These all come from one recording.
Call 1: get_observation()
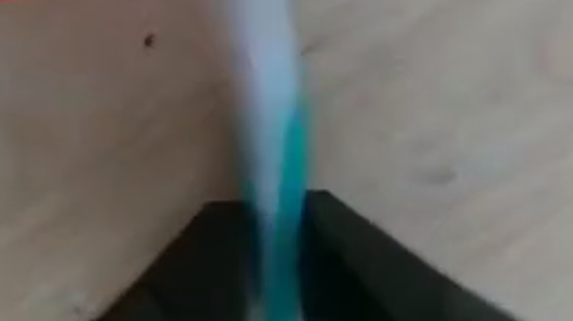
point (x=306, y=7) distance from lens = 9.2 centimeters
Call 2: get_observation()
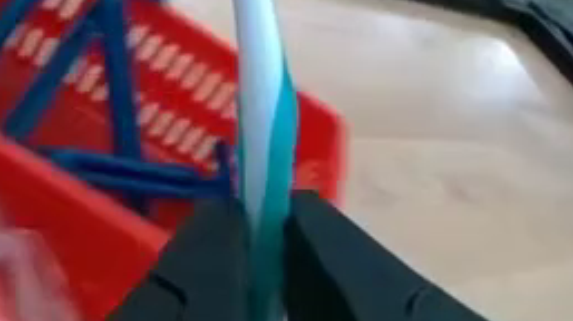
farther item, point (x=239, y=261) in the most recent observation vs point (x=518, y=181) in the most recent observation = point (x=518, y=181) in the most recent observation
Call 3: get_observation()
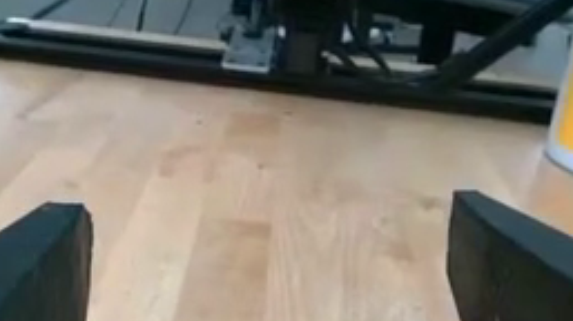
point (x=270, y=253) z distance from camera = 46.8 centimeters
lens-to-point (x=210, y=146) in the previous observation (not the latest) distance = 30.4 centimeters
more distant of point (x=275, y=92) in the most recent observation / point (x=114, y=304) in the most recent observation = point (x=275, y=92) in the most recent observation
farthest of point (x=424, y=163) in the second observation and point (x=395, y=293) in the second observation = point (x=424, y=163) in the second observation
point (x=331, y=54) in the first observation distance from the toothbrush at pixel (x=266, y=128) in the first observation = 1.3 centimeters
